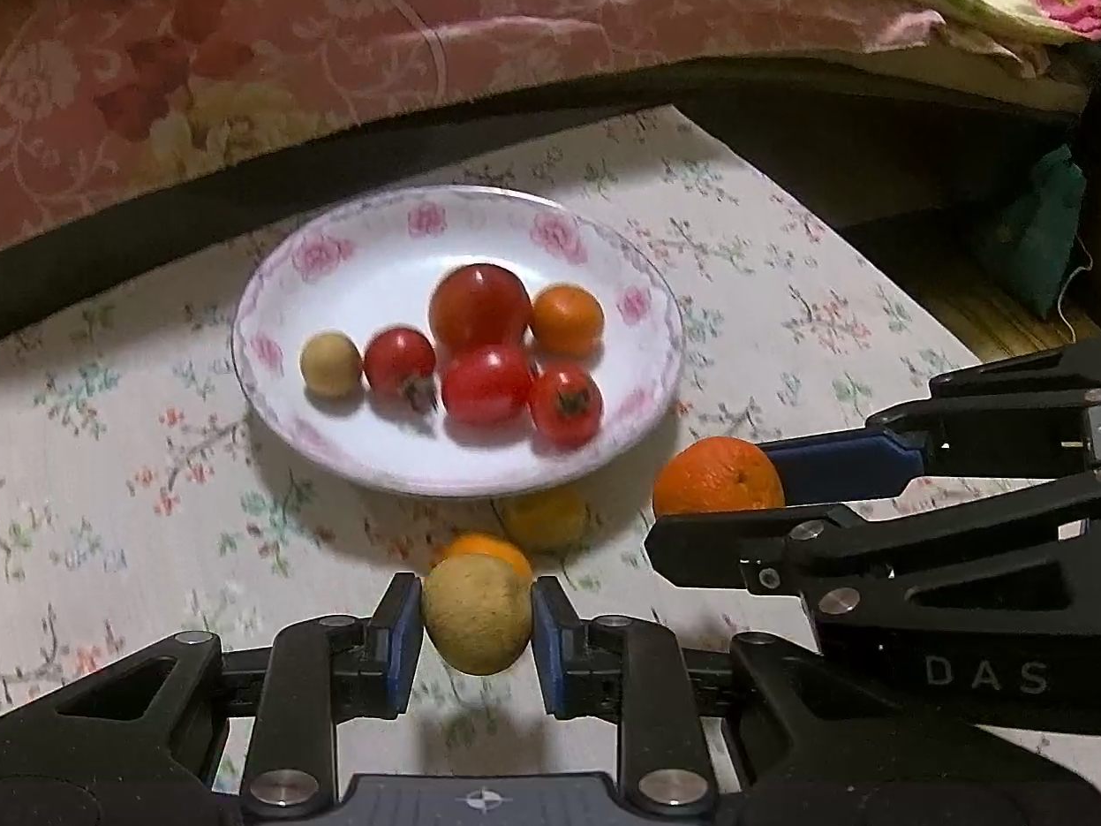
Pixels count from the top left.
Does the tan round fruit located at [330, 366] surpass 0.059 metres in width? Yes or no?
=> no
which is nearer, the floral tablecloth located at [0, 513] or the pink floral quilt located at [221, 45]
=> the floral tablecloth
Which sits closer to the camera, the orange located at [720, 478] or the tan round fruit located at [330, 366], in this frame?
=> the orange
